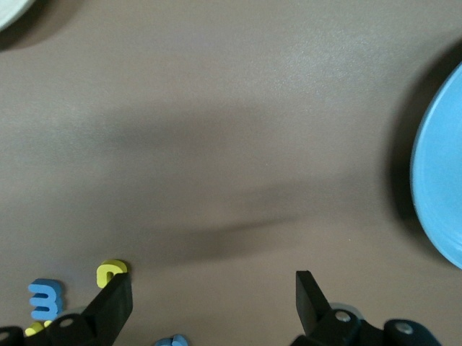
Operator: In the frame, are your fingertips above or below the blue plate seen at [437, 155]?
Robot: below
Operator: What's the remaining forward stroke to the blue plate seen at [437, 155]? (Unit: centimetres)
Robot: 4.7 cm
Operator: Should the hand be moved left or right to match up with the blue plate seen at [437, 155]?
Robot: right
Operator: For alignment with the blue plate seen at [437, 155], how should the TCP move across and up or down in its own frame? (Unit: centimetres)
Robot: 16.2 cm to the right, then 6.9 cm up
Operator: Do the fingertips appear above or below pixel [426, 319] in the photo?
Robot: above
